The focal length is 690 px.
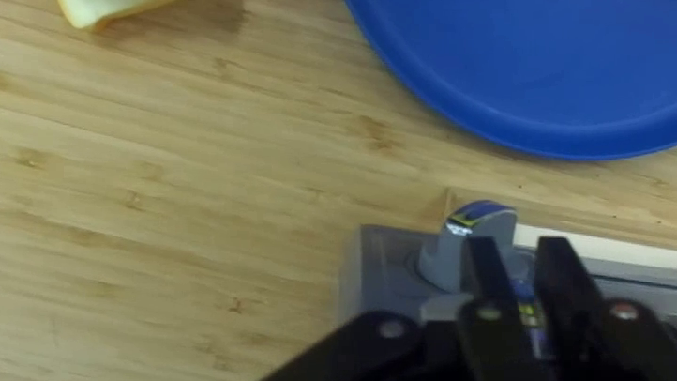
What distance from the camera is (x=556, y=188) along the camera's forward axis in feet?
1.058

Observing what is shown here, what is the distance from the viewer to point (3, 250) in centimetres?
33.6

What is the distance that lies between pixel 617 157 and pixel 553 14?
0.232ft

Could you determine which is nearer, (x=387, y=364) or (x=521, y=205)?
(x=387, y=364)

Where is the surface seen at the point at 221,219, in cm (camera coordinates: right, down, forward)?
(-5.4, 1.4, 33.0)

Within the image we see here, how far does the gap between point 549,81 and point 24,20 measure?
234mm

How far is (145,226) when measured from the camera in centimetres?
33.2

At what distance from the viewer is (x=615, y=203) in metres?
0.323

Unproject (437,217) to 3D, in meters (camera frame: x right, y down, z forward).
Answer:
(0.048, 0.013, 0.327)

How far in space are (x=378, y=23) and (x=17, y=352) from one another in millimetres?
233

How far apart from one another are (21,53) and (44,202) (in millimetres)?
67

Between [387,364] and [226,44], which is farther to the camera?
[226,44]

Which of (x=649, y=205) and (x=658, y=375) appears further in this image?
(x=649, y=205)

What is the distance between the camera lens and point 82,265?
337 mm

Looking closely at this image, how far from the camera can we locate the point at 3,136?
0.325 m

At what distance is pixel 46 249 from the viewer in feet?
1.101

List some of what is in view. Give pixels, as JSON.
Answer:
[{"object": "top knob", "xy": [531, 315]}]

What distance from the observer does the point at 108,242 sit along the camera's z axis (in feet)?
1.097
